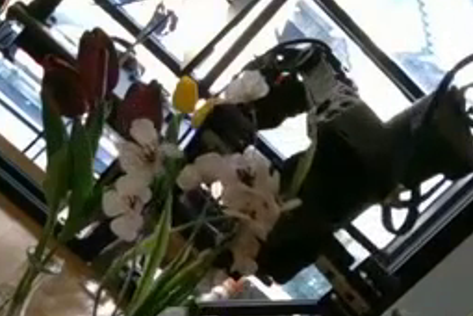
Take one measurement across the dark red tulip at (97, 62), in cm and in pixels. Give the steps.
Actual size ≈ 5.0 cm
Edges: (92, 30), (103, 96)
Apparent size = sqrt((103 - 92)^2 + (96 - 30)^2) = 67 px
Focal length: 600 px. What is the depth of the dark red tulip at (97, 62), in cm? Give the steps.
Distance = focal length * actual size / apparent size = 600 * 5.0 / 67 = 44.8 cm
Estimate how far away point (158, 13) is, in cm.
335.2
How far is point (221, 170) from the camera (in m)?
0.396
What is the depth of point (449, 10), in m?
3.439
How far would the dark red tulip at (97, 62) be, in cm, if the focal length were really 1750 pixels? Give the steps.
Distance = focal length * actual size / apparent size = 1750 * 5.0 / 67 = 130.6 cm
